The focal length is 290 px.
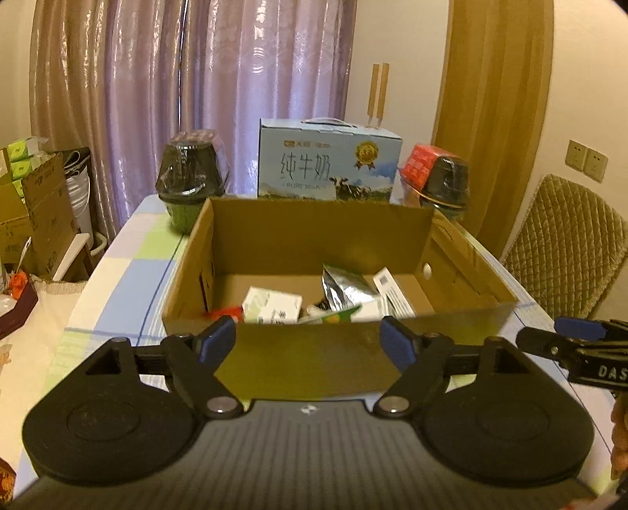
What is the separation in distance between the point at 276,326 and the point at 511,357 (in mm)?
161

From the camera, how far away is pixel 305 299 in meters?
0.408

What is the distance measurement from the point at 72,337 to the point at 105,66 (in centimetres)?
142.9

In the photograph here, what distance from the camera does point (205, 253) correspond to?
335mm

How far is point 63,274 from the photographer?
2.743 ft

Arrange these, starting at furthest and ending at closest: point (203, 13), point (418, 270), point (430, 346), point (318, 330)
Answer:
1. point (203, 13)
2. point (418, 270)
3. point (318, 330)
4. point (430, 346)

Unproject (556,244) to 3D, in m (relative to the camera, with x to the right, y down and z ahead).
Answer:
(0.810, -0.013, 0.703)

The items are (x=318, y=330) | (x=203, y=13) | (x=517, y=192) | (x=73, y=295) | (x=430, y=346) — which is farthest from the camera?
(x=203, y=13)

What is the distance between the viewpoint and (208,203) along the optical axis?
13.91 inches

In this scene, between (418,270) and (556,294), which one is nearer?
(418,270)

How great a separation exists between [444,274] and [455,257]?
4.0 cm

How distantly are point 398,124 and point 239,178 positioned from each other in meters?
0.899

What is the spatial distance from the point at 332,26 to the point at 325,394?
151.3cm

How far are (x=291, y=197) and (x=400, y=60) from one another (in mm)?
704

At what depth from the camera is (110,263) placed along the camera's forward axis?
1.404 feet

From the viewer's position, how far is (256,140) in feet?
4.614

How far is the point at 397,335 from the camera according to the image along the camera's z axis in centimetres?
11.2

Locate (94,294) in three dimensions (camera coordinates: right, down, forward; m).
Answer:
(-0.333, 0.070, 0.361)

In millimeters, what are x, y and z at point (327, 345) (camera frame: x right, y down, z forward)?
(15, 77, 225)

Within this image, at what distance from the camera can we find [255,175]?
1.493 meters

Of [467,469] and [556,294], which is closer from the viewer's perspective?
[467,469]

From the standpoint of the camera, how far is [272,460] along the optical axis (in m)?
0.043

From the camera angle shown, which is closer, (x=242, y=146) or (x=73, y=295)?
(x=73, y=295)
